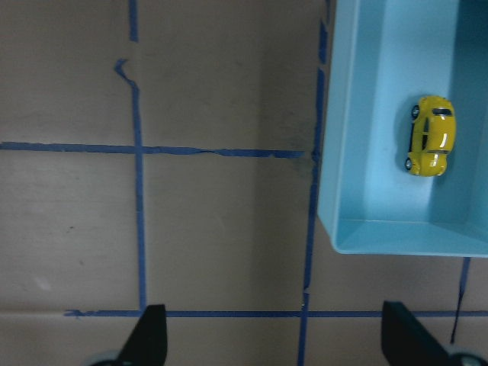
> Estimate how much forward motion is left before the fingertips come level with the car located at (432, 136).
29.9 cm.
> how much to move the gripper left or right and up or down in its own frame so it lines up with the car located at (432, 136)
Right 22.6 cm and up 9.0 cm.
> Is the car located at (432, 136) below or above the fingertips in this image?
Above.
